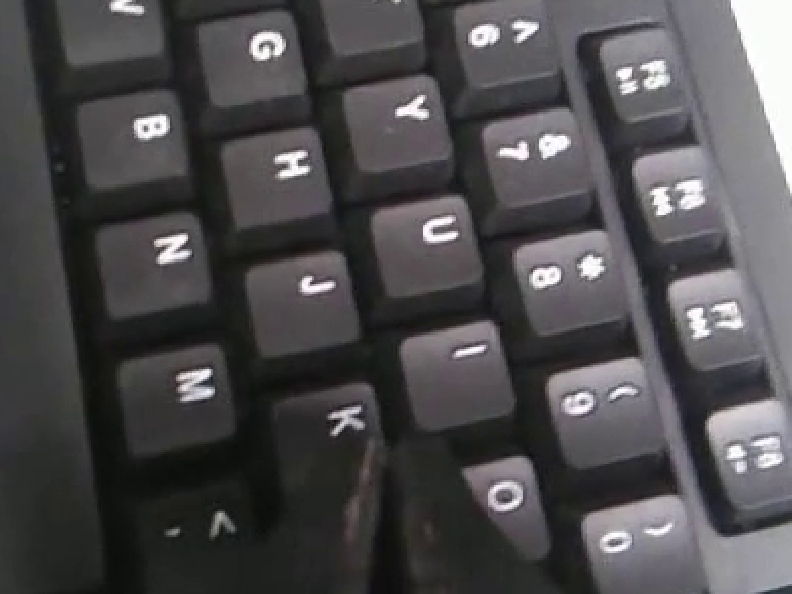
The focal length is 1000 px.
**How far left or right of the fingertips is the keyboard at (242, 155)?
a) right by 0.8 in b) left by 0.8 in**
b) left by 0.8 in

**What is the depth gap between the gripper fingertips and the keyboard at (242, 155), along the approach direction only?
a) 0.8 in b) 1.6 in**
b) 1.6 in

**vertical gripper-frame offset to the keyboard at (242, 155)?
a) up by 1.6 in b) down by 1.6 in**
a) up by 1.6 in

